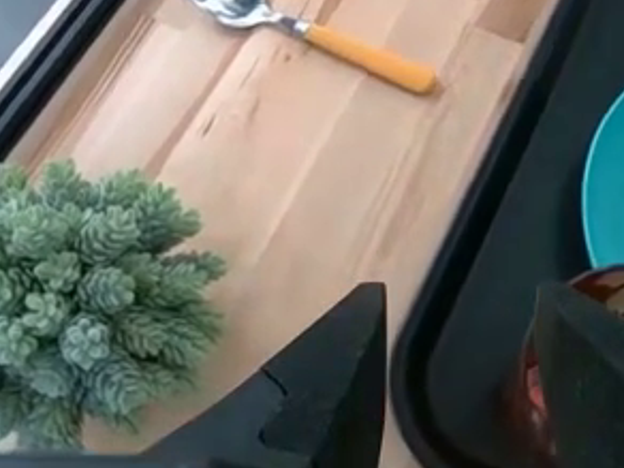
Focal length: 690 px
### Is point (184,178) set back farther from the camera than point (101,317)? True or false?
true

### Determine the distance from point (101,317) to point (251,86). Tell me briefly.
Somewhere around 224 mm.

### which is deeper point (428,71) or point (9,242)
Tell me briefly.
Point (428,71) is more distant.

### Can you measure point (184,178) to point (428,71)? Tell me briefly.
About 180 mm, straight-line.

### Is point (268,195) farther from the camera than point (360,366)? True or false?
true

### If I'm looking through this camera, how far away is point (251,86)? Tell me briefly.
Depth: 487 mm.

